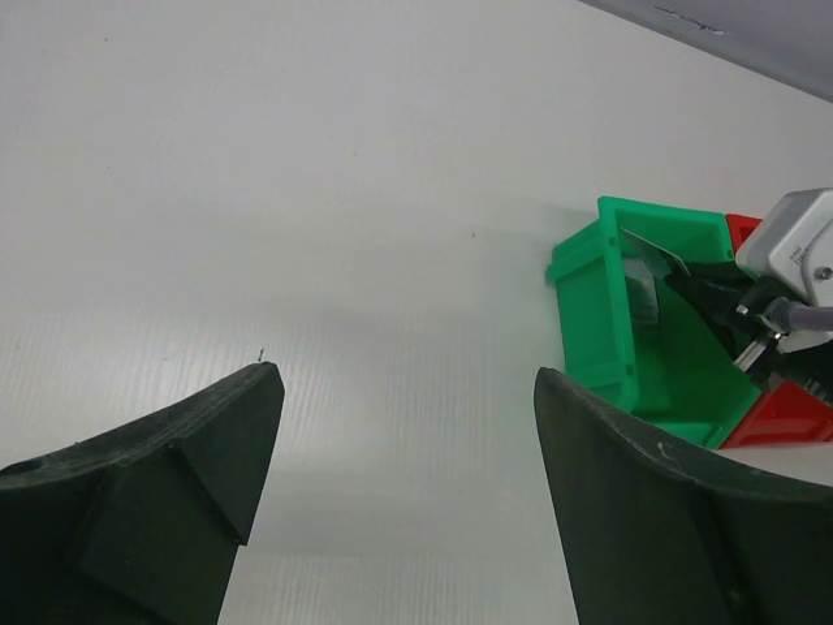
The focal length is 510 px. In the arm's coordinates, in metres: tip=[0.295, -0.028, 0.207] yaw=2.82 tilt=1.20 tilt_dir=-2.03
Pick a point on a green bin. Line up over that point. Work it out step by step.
Green bin: pixel (667, 371)
Spot straight below the gripper: (312, 415)
Offset right in the image ~ 0.287 m
Offset up in the image ~ 0.045 m
Image right, in the arm's axes = (cos(yaw), sin(yaw)) = (cos(2.82), sin(2.82)) = (-0.949, 0.316)
Image up, in the arm's axes = (-sin(yaw), cos(yaw)) = (-0.316, -0.949)
Move = offset right * image right + offset up * image up = 0.287 * (-0.949, 0.316) + 0.045 * (-0.316, -0.949) = (-0.287, 0.048) m
Goal = tip + move = (0.295, -0.028) + (-0.287, 0.048) = (0.008, 0.020) m
Distance to move = sqrt((-0.287)**2 + 0.048**2) = 0.291 m
Lined up before the move (within 0.02 m)? 0.291 >= 0.02, so no
